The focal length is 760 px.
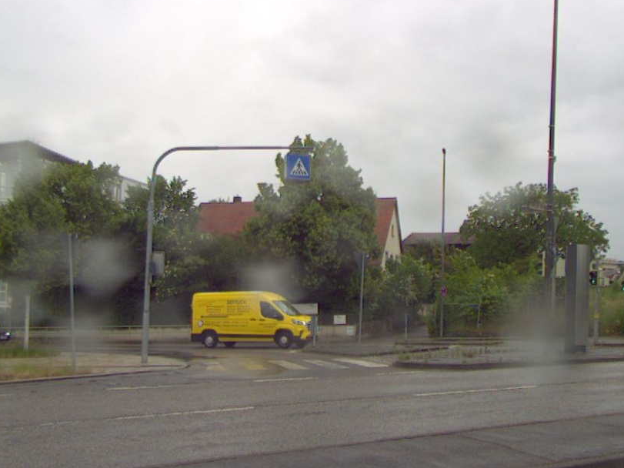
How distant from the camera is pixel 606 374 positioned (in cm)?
1487

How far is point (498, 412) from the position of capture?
969 cm

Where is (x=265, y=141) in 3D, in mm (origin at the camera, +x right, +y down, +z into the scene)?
(-1520, -2759, 23783)

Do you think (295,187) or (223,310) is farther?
(295,187)

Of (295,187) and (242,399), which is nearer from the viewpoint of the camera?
(242,399)

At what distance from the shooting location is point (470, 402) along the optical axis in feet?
35.0

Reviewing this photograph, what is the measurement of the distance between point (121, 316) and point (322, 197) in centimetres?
1514

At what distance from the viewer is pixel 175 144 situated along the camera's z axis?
23335mm

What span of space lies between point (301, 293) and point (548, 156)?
26.9 metres

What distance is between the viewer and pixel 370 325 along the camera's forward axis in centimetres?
4756

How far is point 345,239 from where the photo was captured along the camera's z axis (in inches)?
1747

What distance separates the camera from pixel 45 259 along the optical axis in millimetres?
26626

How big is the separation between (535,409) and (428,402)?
137 centimetres

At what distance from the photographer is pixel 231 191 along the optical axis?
235 feet

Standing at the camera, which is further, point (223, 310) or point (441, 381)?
point (223, 310)

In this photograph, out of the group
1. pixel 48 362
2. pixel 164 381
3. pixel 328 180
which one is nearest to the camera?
pixel 164 381

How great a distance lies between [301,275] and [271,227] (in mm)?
3244

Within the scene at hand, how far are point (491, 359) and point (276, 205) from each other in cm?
2560

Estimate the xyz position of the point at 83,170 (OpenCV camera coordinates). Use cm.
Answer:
(-1530, -409, 4972)

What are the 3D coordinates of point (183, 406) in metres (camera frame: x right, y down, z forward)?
(-1.70, 2.17, 9.73)

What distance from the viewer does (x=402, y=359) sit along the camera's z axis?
17825 mm

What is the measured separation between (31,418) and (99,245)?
4124 cm

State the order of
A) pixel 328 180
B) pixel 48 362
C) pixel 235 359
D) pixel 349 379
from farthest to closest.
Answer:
pixel 328 180 > pixel 235 359 > pixel 48 362 > pixel 349 379
